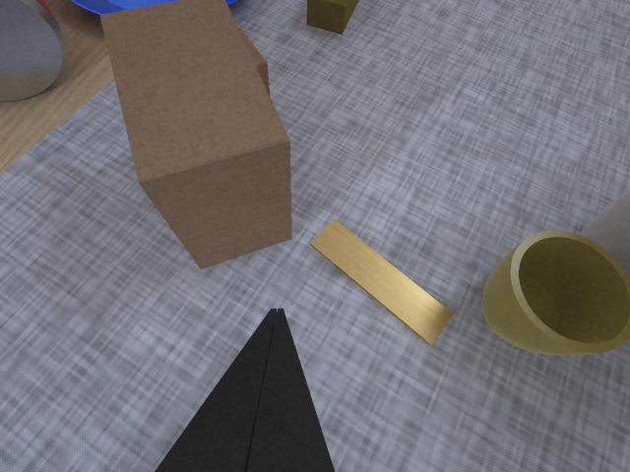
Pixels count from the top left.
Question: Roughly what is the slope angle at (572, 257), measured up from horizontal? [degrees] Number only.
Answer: 86

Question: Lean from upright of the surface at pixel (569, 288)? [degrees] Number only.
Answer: 13

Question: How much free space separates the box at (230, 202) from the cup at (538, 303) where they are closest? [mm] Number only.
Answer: 99

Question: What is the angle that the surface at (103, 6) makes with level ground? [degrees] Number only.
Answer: 20

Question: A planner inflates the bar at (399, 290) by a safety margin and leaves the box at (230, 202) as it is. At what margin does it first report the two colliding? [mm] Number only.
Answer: 10

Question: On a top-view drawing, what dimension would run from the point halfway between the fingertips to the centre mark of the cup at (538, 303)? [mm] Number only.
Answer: 124

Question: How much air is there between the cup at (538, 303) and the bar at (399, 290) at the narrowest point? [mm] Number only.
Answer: 15

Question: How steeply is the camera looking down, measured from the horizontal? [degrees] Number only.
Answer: 65

